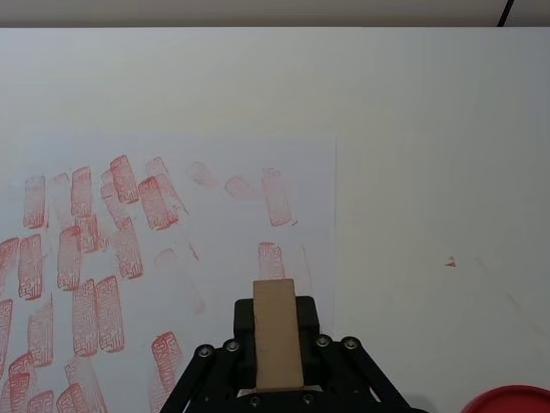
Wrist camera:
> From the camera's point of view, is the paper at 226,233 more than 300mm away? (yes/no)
No
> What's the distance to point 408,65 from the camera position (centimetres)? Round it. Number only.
28
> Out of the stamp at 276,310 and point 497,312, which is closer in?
stamp at 276,310
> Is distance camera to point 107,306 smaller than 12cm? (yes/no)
No
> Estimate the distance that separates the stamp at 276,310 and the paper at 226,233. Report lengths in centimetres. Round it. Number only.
7
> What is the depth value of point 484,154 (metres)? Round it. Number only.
0.24
